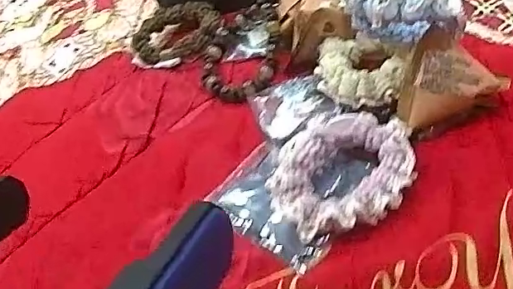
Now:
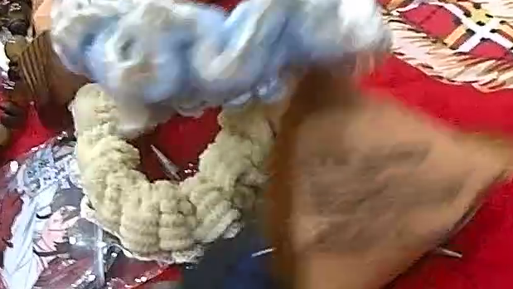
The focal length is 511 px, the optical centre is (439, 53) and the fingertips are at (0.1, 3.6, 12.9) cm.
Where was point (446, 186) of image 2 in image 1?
[475, 78]
